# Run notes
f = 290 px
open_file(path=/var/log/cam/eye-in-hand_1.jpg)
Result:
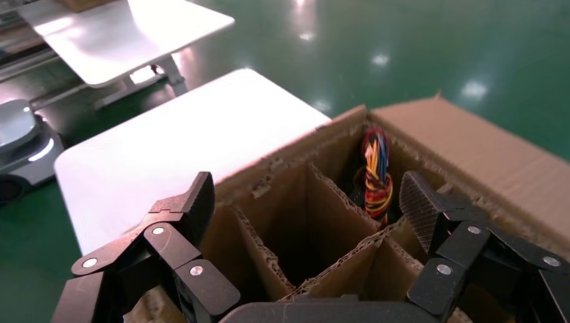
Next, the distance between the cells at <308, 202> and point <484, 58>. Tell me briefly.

It comes to 87.9 in.

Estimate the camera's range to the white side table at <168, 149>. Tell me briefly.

That's 28.1 in.

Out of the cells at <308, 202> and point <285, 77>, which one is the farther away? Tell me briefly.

point <285, 77>

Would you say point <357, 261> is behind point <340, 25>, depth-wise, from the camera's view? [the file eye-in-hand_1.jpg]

no

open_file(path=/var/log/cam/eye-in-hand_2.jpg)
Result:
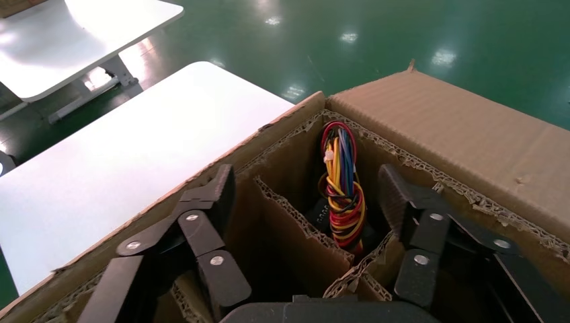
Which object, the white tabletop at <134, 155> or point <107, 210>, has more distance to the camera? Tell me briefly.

The white tabletop at <134, 155> is the more distant one.

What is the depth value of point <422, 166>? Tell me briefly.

Around 7.8 in.

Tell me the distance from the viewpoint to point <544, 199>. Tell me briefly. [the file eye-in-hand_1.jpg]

Maybe 9.1 in.

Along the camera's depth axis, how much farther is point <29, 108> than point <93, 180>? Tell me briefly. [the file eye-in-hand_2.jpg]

By about 52.8 in.

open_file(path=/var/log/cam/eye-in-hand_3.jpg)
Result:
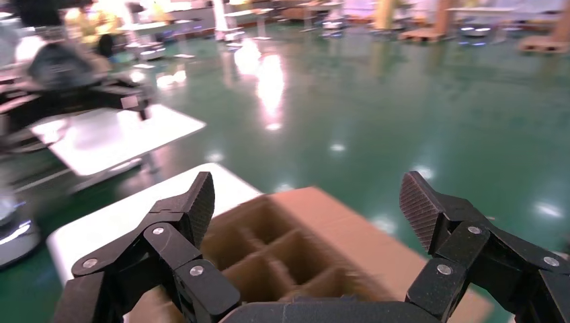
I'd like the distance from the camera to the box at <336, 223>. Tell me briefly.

I'd say 21.3 in.

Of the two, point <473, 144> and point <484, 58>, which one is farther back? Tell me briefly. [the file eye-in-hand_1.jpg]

Point <484, 58>, I'd say.

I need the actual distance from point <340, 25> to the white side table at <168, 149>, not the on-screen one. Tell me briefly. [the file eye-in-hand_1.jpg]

I'd say 87.0 in.

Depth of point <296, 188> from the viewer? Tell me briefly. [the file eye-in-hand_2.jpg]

10.6 in, roughly.

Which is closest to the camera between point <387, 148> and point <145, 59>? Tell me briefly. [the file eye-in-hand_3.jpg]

Looks like point <387, 148>.

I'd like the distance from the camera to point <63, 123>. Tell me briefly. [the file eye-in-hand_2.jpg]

71.0 in.

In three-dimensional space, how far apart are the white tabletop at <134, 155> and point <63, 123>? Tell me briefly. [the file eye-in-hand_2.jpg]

I get 62.9 in.

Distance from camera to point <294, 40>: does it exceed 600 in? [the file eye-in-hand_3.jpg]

no

